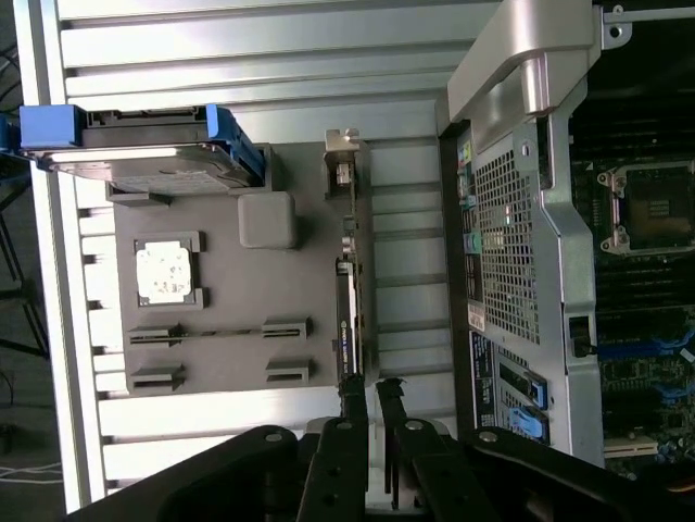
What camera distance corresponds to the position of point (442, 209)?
0.358 metres

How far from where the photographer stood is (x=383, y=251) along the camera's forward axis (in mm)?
372

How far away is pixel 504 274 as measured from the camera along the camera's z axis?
0.905ft

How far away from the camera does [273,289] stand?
0.366m

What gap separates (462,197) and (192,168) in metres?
0.206

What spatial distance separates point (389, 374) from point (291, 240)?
0.196m

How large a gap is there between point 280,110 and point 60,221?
8.50 inches

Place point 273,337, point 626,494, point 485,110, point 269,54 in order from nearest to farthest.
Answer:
point 626,494
point 485,110
point 273,337
point 269,54

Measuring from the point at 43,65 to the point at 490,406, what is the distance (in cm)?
48.0

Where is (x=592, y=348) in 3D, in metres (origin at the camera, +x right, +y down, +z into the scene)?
(0.115, 0.038, 0.198)

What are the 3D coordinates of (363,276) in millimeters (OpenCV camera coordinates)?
(14, 9, 367)

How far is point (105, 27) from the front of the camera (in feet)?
1.195

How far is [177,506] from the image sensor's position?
0.258ft

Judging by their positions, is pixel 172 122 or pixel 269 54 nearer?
pixel 172 122

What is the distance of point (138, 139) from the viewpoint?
0.213m

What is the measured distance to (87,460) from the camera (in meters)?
0.380

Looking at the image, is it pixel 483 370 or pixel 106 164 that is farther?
pixel 483 370

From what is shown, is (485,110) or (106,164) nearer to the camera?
(106,164)

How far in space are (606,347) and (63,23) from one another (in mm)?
541

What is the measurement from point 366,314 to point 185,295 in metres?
0.151

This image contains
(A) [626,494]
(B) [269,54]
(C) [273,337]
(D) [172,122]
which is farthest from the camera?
(B) [269,54]

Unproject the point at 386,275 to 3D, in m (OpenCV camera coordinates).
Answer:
(0.035, 0.008, 0.373)

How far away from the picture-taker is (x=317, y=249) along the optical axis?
1.200 feet
